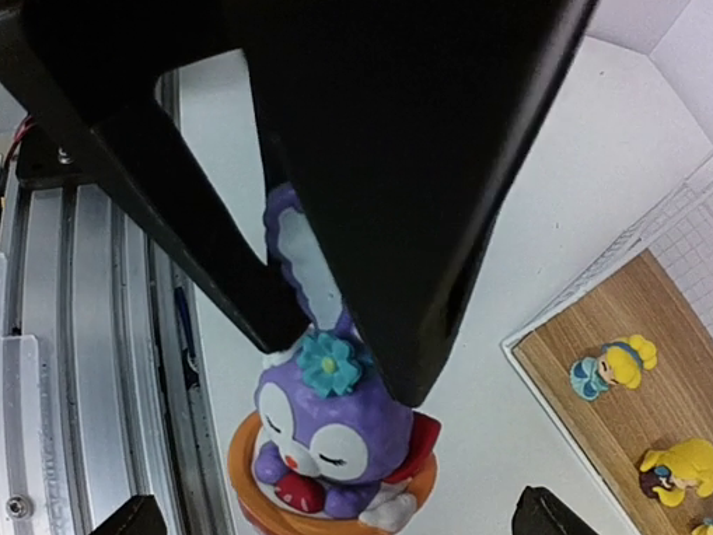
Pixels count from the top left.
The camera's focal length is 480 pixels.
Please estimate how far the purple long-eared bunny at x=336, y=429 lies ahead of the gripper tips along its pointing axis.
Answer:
0.9cm.
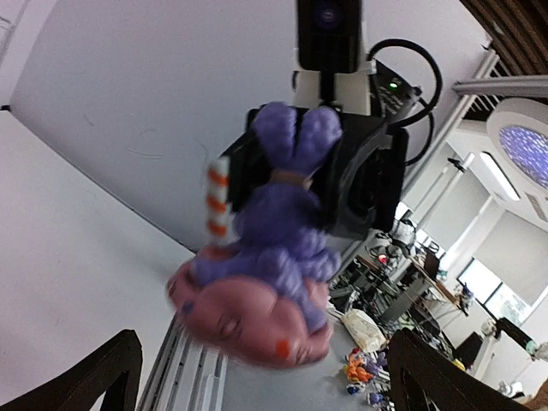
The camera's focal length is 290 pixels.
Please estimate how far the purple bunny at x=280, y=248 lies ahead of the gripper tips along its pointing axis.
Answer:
1.4cm.
